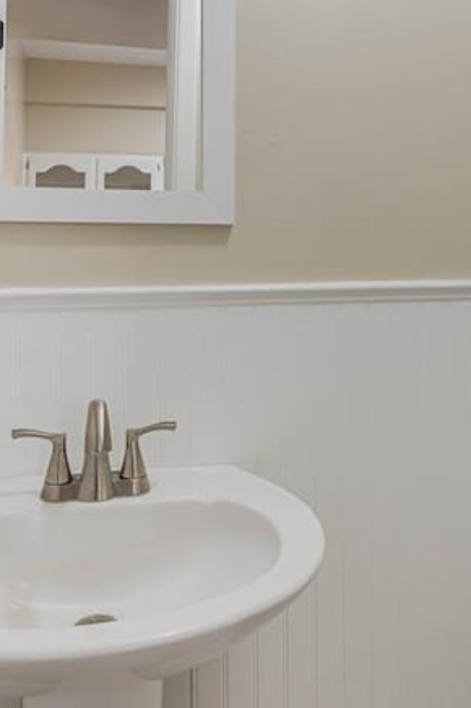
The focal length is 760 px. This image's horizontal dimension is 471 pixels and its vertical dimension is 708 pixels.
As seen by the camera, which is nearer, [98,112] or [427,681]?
[98,112]

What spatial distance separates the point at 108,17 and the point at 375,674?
1234 millimetres

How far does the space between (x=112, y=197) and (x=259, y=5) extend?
418mm

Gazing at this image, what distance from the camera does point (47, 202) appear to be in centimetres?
120

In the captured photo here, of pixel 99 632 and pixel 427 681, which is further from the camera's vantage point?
pixel 427 681

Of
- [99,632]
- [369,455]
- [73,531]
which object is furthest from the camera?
[369,455]

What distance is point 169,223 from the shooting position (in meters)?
1.25

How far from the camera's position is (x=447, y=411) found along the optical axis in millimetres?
1423

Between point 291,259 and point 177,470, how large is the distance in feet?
1.33

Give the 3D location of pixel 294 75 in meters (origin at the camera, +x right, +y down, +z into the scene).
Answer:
(0.10, -0.49, 1.28)

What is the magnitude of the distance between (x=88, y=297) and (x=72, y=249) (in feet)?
0.28

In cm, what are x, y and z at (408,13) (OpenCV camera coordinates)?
(32, -62, 132)

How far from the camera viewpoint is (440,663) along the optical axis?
146 centimetres

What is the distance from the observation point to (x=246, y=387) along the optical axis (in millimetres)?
1326

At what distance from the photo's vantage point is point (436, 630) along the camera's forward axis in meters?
1.45

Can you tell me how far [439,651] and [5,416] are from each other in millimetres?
890

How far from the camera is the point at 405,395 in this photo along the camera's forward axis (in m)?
1.40

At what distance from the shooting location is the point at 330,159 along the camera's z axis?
4.31 ft

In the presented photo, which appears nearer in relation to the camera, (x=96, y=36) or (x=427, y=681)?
(x=96, y=36)

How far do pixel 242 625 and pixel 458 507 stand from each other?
0.74 m

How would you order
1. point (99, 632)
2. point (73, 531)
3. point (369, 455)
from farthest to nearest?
1. point (369, 455)
2. point (73, 531)
3. point (99, 632)

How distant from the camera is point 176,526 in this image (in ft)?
3.88

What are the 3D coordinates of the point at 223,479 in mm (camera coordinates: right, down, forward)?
(-17, 194, 1242)
